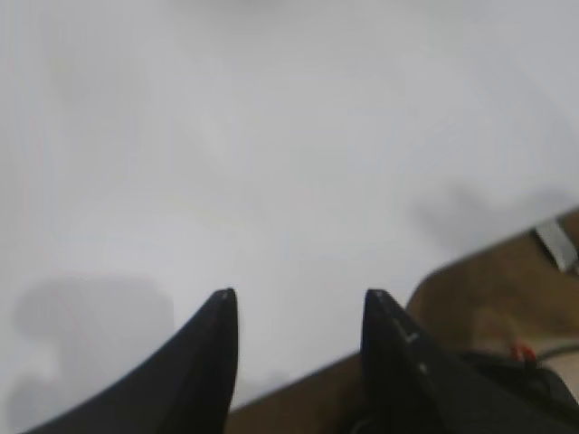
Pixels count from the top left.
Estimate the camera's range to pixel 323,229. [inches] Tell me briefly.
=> Looking through the camera, pixel 323,229 is about 11.4 inches away.
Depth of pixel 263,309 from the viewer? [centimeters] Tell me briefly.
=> In camera coordinates, pixel 263,309 has a depth of 26.8 centimeters.
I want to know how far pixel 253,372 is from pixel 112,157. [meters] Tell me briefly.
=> The segment joining pixel 253,372 and pixel 112,157 has a length of 0.172 meters.
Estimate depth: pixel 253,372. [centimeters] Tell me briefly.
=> The z-distance from the camera to pixel 253,372 is 25.3 centimeters.
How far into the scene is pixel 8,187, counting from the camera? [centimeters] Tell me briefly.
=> Looking through the camera, pixel 8,187 is about 29.7 centimeters away.
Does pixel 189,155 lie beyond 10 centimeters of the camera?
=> Yes.
